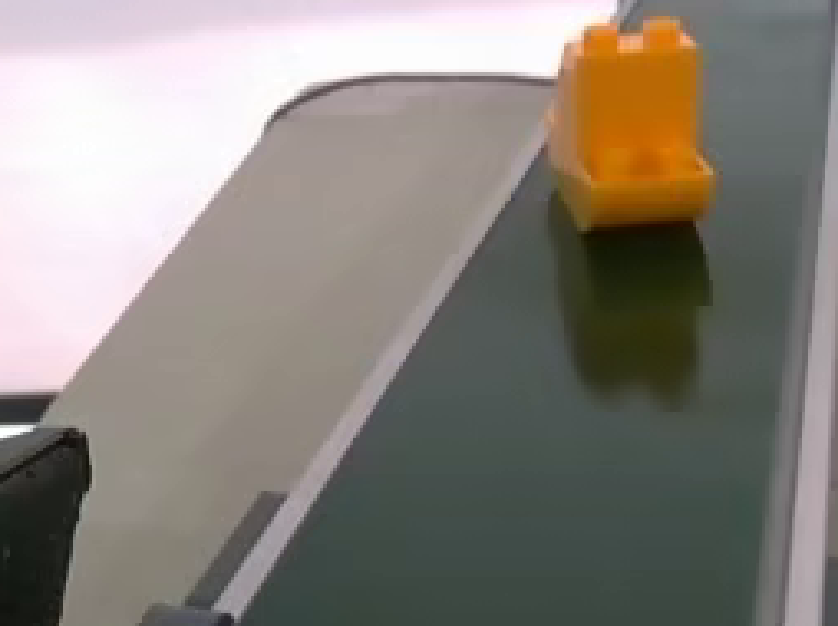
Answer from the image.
The real width of the block at column 621, row 130 is roughly 3.9 centimetres.
The z-distance from the camera to the block at column 621, row 130 is 33.6 centimetres.
